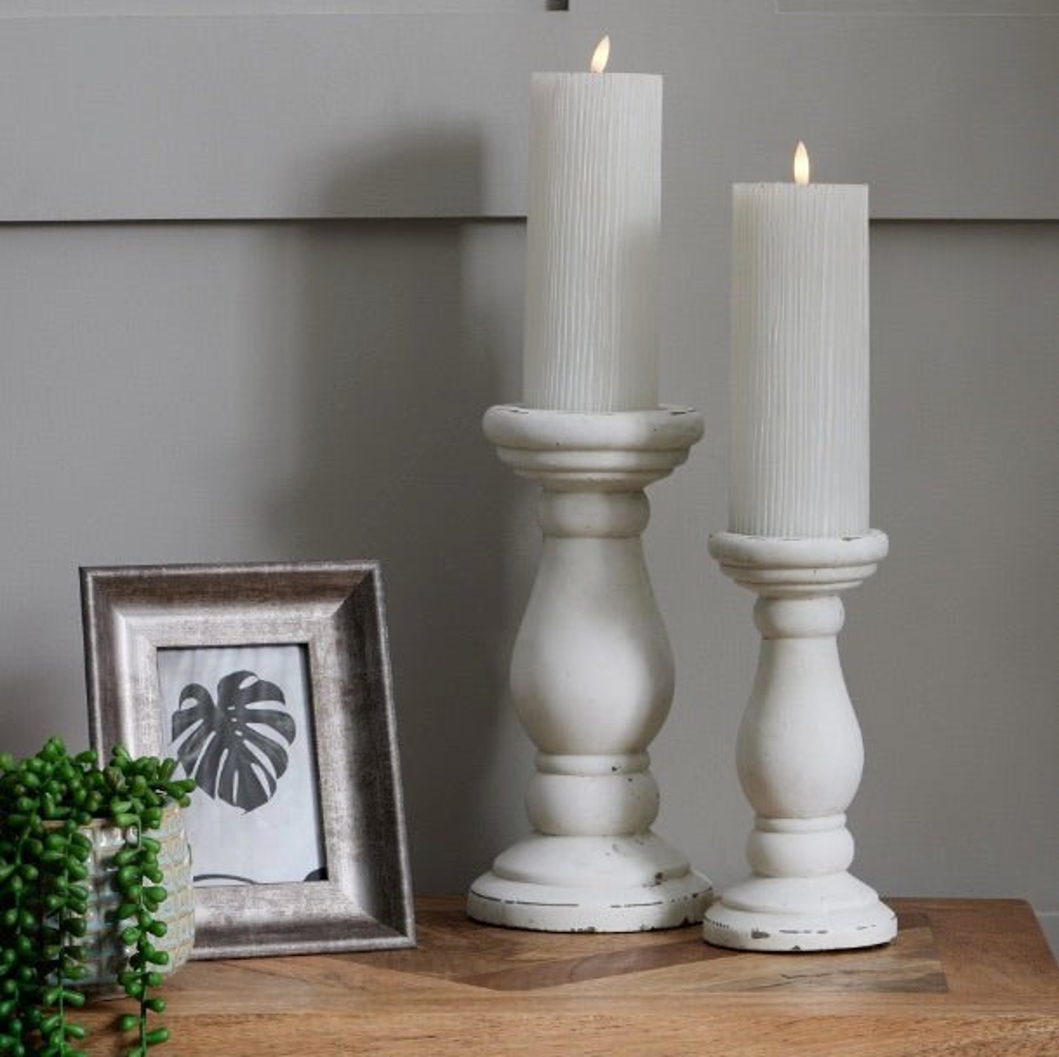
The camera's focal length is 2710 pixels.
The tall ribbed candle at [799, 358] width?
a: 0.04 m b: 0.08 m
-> b
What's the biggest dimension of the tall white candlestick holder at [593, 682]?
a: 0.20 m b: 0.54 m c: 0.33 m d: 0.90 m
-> c
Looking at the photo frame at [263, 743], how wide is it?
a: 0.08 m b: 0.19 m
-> b
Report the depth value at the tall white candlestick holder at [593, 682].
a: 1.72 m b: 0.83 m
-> a
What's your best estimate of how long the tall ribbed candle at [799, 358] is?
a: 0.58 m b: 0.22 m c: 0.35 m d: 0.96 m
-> b
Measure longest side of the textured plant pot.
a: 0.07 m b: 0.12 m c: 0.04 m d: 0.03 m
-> b
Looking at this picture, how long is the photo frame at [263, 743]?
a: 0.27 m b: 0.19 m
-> a
